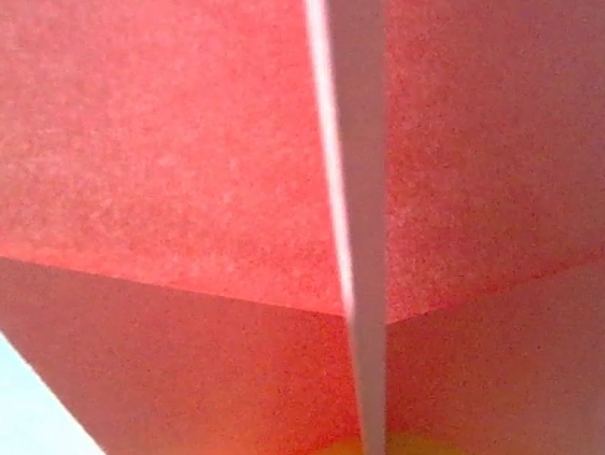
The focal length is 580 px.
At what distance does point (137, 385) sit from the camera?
70mm

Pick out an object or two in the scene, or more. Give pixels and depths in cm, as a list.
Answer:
- paper plane [511, 127]: 6.0 cm

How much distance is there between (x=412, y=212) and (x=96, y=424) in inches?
1.94

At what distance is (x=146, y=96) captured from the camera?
0.208 feet

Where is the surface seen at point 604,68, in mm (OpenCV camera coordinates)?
(33, -17, 61)

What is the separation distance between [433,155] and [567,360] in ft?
0.10

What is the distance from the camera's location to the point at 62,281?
62mm

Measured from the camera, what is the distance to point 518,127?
6.0 cm

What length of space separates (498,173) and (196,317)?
0.115 ft

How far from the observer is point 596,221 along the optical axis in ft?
0.19

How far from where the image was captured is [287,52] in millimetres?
63

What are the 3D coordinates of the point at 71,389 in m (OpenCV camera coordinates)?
(-0.028, 0.020, 0.072)

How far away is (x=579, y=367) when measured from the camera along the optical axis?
0.226 ft

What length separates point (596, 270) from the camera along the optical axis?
0.06 meters

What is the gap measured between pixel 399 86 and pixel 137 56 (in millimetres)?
28
